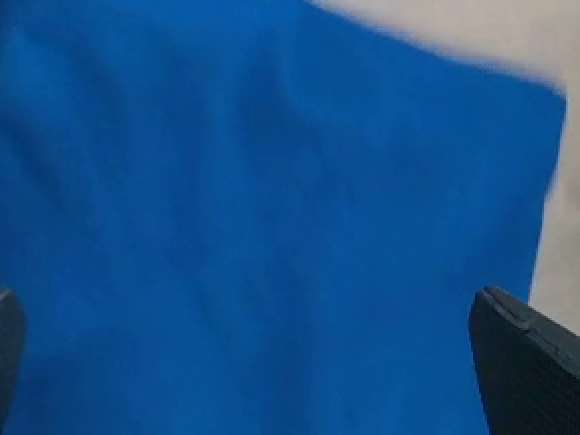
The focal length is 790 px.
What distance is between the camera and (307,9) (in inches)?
11.21

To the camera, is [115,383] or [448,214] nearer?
[115,383]

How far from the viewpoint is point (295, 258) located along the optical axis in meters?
0.277

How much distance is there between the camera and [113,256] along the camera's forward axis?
24.3cm

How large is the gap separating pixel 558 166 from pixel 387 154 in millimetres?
118

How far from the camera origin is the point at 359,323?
290 mm

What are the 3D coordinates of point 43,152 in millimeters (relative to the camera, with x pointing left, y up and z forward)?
(73, 19, 233)

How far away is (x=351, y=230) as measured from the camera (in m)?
0.290

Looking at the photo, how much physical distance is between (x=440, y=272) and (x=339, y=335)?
0.171ft

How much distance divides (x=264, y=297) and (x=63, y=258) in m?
0.070

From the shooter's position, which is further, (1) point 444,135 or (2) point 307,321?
(1) point 444,135

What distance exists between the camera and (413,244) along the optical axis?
304 millimetres

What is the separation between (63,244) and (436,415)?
0.160 metres

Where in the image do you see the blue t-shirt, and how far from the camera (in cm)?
(232, 319), 26.3 cm

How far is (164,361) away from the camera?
0.250 m

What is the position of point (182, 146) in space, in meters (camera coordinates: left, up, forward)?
(0.035, 0.023, 0.257)

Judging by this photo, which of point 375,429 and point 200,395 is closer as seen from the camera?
point 200,395

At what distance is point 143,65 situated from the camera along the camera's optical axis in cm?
25.0
